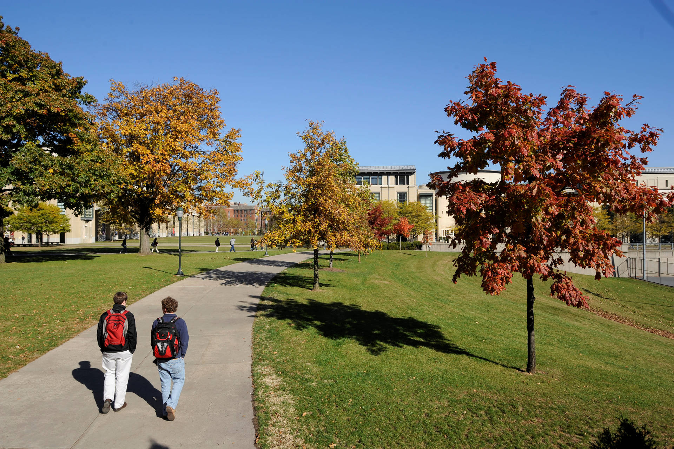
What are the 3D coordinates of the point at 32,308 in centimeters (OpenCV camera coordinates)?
(-913, 251, 1173)

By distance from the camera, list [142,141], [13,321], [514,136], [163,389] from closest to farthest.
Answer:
[163,389] → [514,136] → [13,321] → [142,141]

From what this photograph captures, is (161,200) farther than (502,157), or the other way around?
(161,200)

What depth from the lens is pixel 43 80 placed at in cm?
2256

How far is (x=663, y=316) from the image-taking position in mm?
20875

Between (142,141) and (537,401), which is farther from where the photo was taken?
(142,141)

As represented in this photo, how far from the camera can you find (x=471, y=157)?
7562 mm

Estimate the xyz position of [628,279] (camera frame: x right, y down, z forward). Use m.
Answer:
(25.67, 4.83, 34.38)

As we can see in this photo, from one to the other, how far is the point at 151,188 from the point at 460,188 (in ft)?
94.6

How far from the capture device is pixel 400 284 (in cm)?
2162

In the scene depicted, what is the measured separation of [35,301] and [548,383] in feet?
48.6

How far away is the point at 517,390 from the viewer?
23.4ft

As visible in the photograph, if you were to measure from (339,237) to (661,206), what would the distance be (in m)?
9.99

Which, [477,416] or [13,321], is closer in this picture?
[477,416]

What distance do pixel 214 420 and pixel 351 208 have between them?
1248 centimetres

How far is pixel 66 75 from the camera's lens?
82.0 feet

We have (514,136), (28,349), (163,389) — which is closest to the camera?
(163,389)

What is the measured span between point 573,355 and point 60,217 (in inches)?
2552

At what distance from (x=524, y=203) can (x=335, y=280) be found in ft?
47.7

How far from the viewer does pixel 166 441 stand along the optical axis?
4941mm

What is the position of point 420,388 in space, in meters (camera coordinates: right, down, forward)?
(1.50, 2.95, 7.04)

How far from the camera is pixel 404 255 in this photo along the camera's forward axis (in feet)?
139

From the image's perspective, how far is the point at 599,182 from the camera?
21.8 ft
